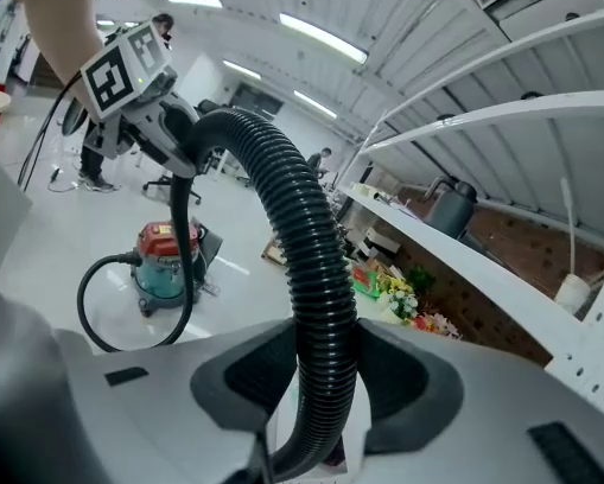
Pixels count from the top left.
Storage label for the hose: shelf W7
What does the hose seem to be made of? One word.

Plastic

I'd like the distance from the camera to the surface at (455, 153). No need to be exact. Answer in a sentence.

From the lens, the surface at (455, 153) is about 59 centimeters away.

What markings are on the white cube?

It has black-and-white square marker patterns on its faces.

Looking at this photo, would you say the surface at (305, 214) is nearer to the camera than the surface at (465, 173)?

yes

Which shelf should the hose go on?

The hose should go on shelf W7.

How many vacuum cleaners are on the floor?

There is one vacuum cleaner on the floor.

Give me the depth of the surface at (338, 248). No need to be exact. Answer in a sentence.

The depth of the surface at (338, 248) is 10 centimeters.

Okay, the surface at (318, 78) versus the hose at (311, 280): which one's closer to the camera? Answer in a sentence.

Of the surface at (318, 78) and the hose at (311, 280), the one in front from the camera's view is the hose at (311, 280).

